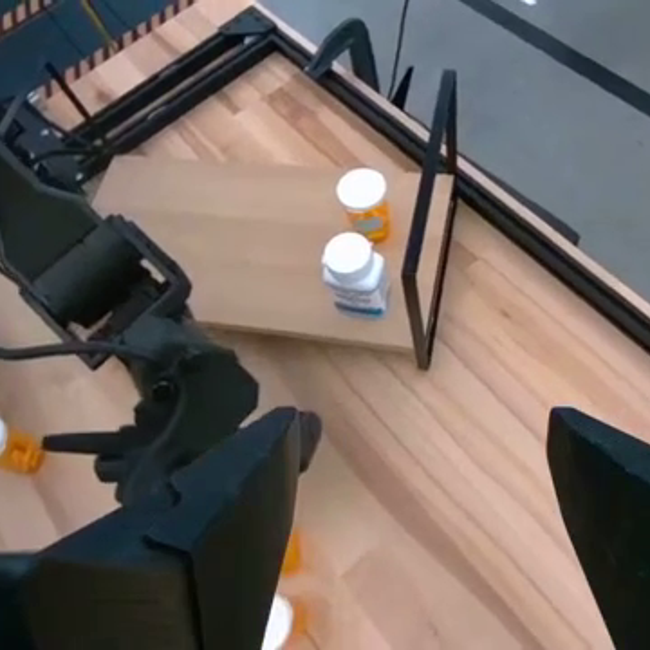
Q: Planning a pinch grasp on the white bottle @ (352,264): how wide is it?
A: 52 millimetres
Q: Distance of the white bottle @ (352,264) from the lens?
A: 479 millimetres
